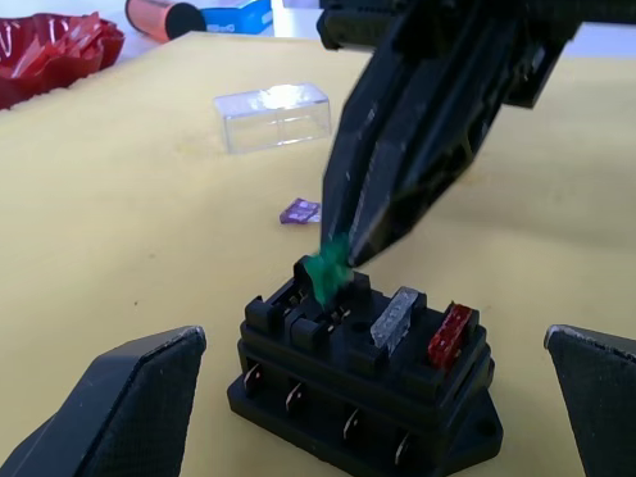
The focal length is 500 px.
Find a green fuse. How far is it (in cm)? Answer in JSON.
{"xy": [326, 273], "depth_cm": 13.4}
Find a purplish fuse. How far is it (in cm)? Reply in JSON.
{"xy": [299, 209], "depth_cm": 23.7}
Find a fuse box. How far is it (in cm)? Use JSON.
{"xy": [360, 395], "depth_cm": 12.7}
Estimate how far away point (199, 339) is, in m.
0.101
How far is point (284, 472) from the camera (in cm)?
13.8
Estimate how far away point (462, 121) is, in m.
0.117
